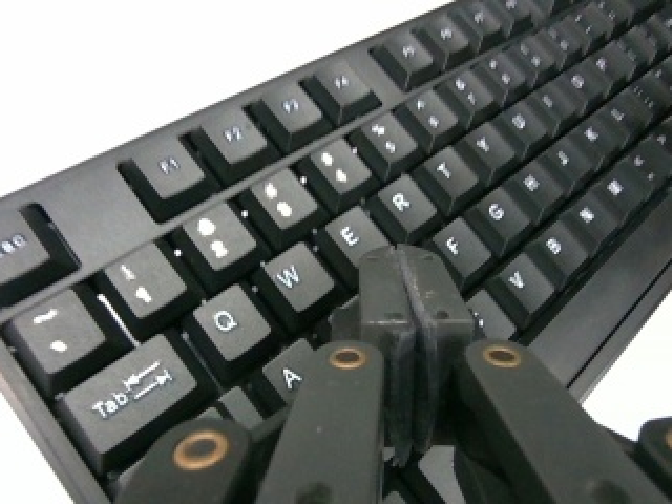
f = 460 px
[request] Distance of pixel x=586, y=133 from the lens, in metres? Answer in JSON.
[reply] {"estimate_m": 0.152}
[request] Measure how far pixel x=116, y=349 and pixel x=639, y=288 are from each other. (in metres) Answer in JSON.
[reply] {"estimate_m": 0.146}
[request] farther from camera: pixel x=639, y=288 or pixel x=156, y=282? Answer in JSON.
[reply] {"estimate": "pixel x=639, y=288"}
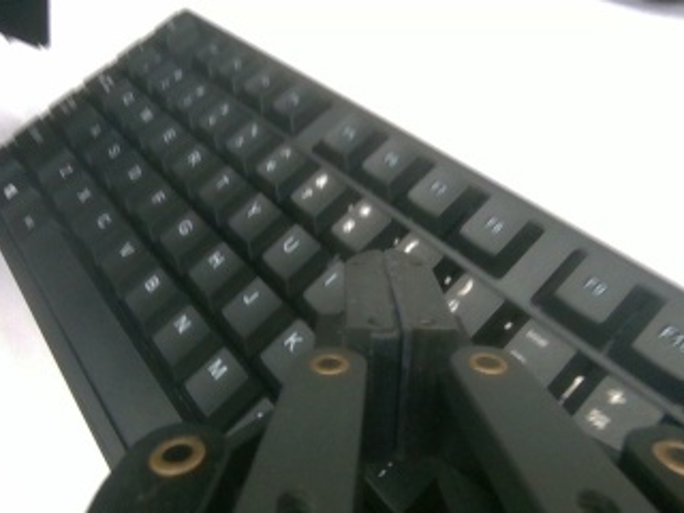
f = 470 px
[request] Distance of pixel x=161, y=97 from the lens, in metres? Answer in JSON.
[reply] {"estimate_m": 0.188}
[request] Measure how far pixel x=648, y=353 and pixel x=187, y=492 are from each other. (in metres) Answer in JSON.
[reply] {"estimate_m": 0.093}
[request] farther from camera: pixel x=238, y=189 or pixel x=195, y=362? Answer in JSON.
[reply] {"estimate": "pixel x=238, y=189"}
